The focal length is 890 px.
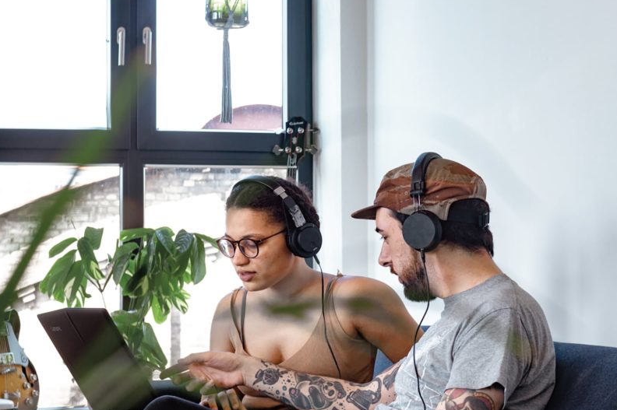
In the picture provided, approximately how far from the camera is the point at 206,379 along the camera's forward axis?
209 centimetres

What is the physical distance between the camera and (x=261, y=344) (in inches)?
91.3

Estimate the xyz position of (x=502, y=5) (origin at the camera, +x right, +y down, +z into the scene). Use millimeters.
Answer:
(535, -549, 2440)

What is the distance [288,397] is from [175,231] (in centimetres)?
206

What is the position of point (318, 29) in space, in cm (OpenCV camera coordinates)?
(5, -82, 417)

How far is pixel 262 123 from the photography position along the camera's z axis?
421 cm

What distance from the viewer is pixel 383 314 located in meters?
1.99

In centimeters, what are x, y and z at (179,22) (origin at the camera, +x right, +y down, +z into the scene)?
(-59, -84, 411)

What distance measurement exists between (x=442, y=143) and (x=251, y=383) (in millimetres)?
1096

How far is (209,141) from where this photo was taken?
413cm

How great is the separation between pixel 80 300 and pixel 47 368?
0.42 meters

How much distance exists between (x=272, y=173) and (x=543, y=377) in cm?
280

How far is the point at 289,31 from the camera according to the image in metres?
4.24

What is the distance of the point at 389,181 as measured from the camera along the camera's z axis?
1846mm

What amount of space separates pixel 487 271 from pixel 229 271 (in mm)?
2533

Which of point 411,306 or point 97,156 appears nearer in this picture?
point 97,156

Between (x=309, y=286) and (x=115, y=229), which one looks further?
(x=115, y=229)

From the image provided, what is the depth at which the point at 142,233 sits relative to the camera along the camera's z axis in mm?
3606

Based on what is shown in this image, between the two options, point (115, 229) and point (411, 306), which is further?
point (115, 229)

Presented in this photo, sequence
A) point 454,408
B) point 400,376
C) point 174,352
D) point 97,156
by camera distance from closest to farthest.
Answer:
point 97,156
point 454,408
point 400,376
point 174,352

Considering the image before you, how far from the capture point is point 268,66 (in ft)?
14.0

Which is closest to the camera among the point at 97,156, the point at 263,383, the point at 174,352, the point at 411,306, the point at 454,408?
the point at 97,156

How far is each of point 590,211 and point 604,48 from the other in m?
0.35
